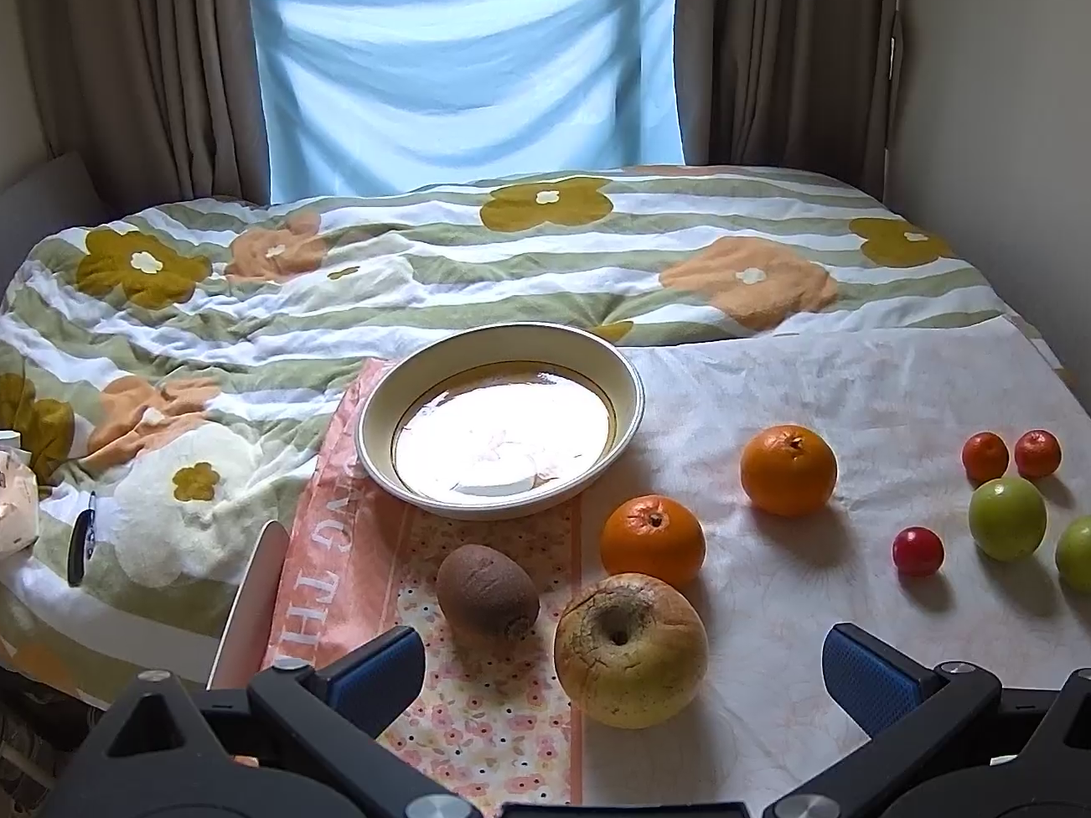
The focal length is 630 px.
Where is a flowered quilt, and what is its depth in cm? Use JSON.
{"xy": [385, 260], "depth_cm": 101.1}
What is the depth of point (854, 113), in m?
1.337
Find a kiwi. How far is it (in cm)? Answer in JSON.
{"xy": [486, 588], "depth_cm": 31.2}
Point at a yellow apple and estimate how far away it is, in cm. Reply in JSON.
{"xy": [633, 649], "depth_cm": 26.2}
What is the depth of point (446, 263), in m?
1.000
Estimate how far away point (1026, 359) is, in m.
0.505
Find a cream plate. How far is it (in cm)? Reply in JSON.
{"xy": [385, 411], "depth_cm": 43.2}
